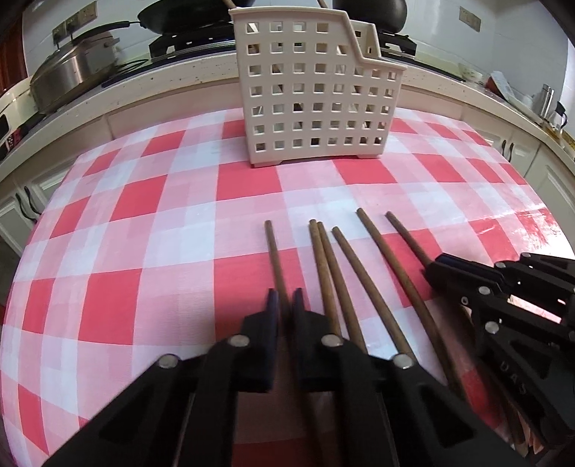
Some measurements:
How far off is the cream perforated utensil basket at (x=308, y=91) from whoever took this picture in mm? 162
Less than 70 mm from the camera: is that where the red-and-white checked tablecloth at (x=143, y=293) is? Return a boolean. False
Depth to the point at (x=327, y=423), please. (Unit: mm) 85
The speckled kitchen counter at (x=173, y=82) is how far from the red-and-white checked tablecloth at (x=143, y=293) in mm? 297
The cream perforated utensil basket at (x=308, y=91) to the point at (x=327, y=423), how far in mm? 223
Say whether the point at (x=220, y=413) sits closer to the lens than the point at (x=223, y=251) does. Return a boolean. True
How far away does the speckled kitchen counter at (x=173, y=82) sit from the point where this was shot in mm? 255
Looking at this photo, is the point at (x=363, y=53) farther from the camera than the point at (x=374, y=259)? Return a boolean. True
